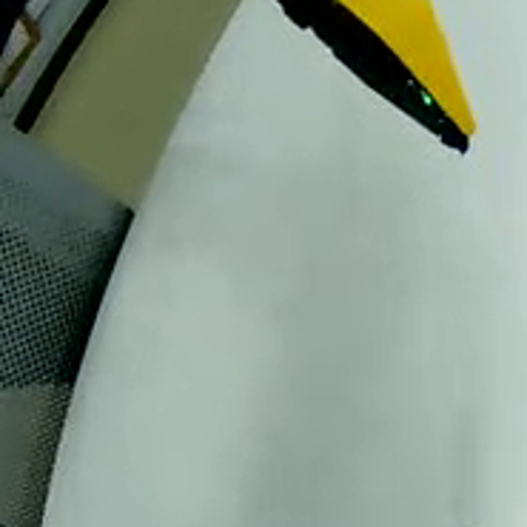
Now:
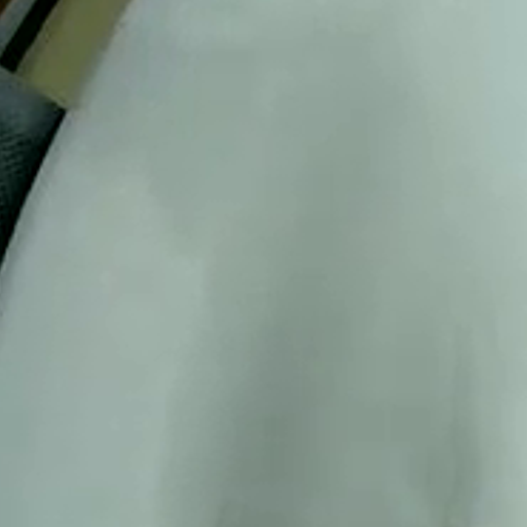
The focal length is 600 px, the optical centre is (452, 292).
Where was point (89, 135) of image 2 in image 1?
[156, 230]
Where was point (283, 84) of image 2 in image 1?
[316, 193]
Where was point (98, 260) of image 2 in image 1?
[175, 333]
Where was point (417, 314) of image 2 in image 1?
[427, 371]
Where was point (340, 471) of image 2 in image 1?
[374, 487]
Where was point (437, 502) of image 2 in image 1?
[446, 507]
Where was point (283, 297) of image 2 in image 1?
[327, 361]
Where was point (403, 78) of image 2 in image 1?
[409, 189]
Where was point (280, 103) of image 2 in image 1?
[315, 210]
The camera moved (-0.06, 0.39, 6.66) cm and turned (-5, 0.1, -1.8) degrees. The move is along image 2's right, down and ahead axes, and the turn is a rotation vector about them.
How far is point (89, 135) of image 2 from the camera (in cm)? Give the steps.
Same point in image 1: (156, 230)
Lens distortion: too large to triangulate
Depth ≈ 20.5 cm
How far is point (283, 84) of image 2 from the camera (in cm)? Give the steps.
Same point in image 1: (316, 193)
Lens distortion: too large to triangulate
Depth ≈ 20.7 cm
